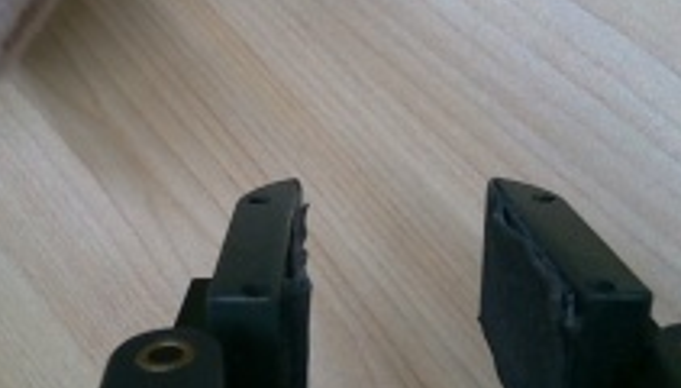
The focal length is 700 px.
What's the as-the-crow-flies distance from the spot at pixel <82, 147> to the spot at pixel <127, 176>? Report lengths in millimetres. No need to be exact. Answer in JSON. Answer: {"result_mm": 14}
How far off is the spot at pixel <82, 341> from the spot at pixel <582, 79>? Report lengths in millimetres. No need to be exact. Answer in JSON. Answer: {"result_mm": 126}
distance camera the spot at pixel <82, 147>
Report lengths in millimetres. No need to be exact. Answer in JSON. Answer: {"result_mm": 166}
Give me the direct distance from the spot at pixel <37, 88> to the spot at pixel <676, 127>. Report lengths in millimetres. No need to be exact. Answer in JSON. Answer: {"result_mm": 148}
The spot at pixel <563, 292> — depth? Report lengths in millimetres. No need to be exact. Answer in JSON. Answer: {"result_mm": 74}
The spot at pixel <127, 176> — depth? Report lengths in millimetres. No need to be exact. Answer in JSON. Answer: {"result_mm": 164}
